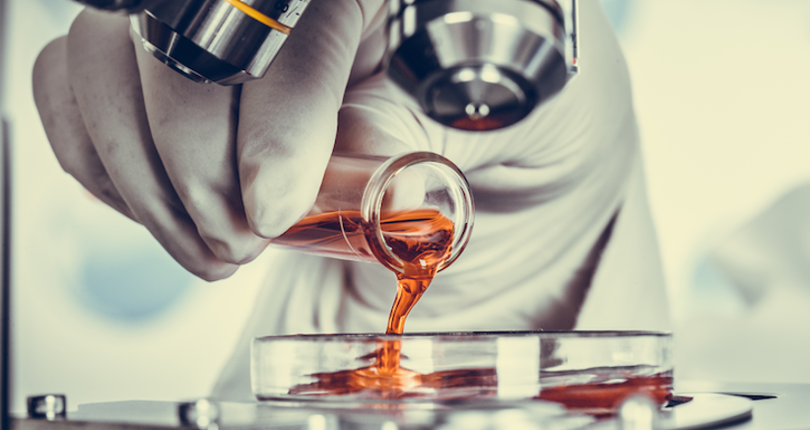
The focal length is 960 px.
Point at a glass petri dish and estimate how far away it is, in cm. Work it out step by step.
Location: (466, 367)
Endpoints: (250, 370), (670, 367)
Size in pixels = √((670 − 250)² + (370 − 367)²) = 420 px
Actual size ≈ 9.2 cm
Depth = focal length × actual size ÷ size in pixels = 960 × 9.2 ÷ 420 = 21.0 cm
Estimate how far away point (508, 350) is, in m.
0.208
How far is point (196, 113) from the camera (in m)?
0.286
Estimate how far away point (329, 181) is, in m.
0.276
